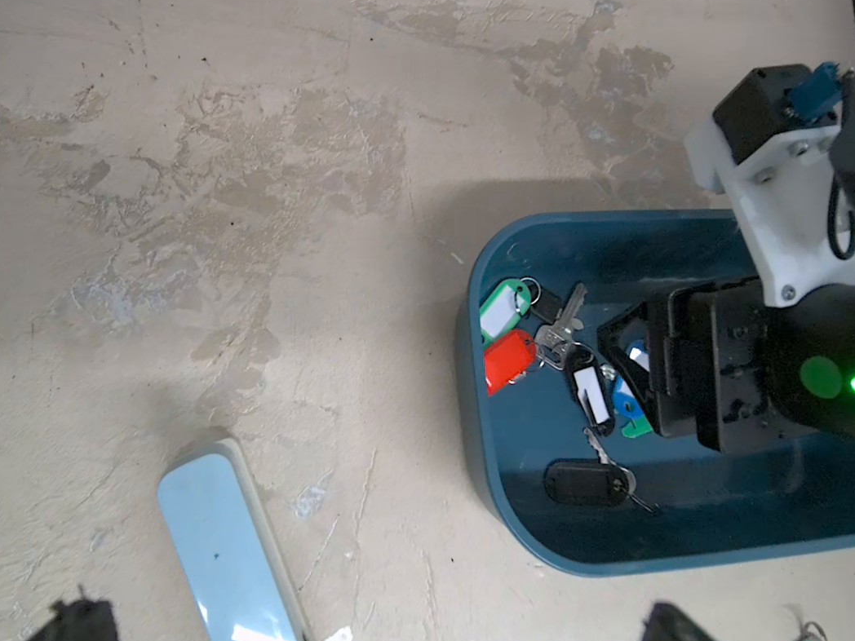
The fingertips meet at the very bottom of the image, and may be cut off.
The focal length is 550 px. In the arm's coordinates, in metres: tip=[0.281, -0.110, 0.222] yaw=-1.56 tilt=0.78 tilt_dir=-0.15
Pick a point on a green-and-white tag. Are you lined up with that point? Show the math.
Green-and-white tag: at (504, 307)
Going straight down, the gripper lands at: (316, 540)
Offset right in the image ≈ 0.106 m
Offset up in the image ≈ 0.121 m
Image right, in the arm's axes = (cos(yaw), sin(yaw)) = (cos(-1.56), sin(-1.56)) = (0.011, -1.000)
Image up, in the arm's axes = (-sin(yaw), cos(yaw)) = (1.000, 0.011)
Move = offset right × image right + offset up × image up = 0.106 × (0.011, -1.000) + 0.121 × (1.000, 0.011) = (0.122, -0.105) m
Goal = tip + move = (0.281, -0.110) + (0.122, -0.105) = (0.403, -0.215) m
Length of the move = √(0.122² + (-0.105)²) = 0.161 m
Lined up (within 0.02 m)? 0.161 ≥ 0.02, so no
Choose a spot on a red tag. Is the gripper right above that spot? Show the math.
Red tag: at (508, 359)
Going straight down, the gripper lands at: (316, 540)
Offset right in the image ≈ 0.108 m
Offset up in the image ≈ 0.093 m
Image right, in the arm's axes = (cos(yaw), sin(yaw)) = (cos(-1.56), sin(-1.56)) = (0.011, -1.000)
Image up, in the arm's axes = (-sin(yaw), cos(yaw)) = (1.000, 0.011)
Move = offset right × image right + offset up × image up = 0.108 × (0.011, -1.000) + 0.093 × (1.000, 0.011) = (0.094, -0.107) m
Goal = tip + move = (0.281, -0.110) + (0.094, -0.107) = (0.375, -0.217) m
Length of the move = √(0.094² + (-0.107)²) = 0.142 m
Lined up (within 0.02 m)? 0.142 ≥ 0.02, so no
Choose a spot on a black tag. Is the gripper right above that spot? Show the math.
Black tag: at (579, 485)
Going straight down, the gripper lands at: (316, 540)
Offset right in the image ≈ 0.148 m
Offset up in the image ≈ 0.026 m
Image right, in the arm's axes = (cos(yaw), sin(yaw)) = (cos(-1.56), sin(-1.56)) = (0.011, -1.000)
Image up, in the arm's axes = (-sin(yaw), cos(yaw)) = (1.000, 0.011)
Move = offset right × image right + offset up × image up = 0.148 × (0.011, -1.000) + 0.026 × (1.000, 0.011) = (0.028, -0.148) m
Goal = tip + move = (0.281, -0.110) + (0.028, -0.148) = (0.309, -0.258) m
Length of the move = √(0.028² + (-0.148)²) = 0.151 m
Lined up (within 0.02 m)? 0.151 ≥ 0.02, so no
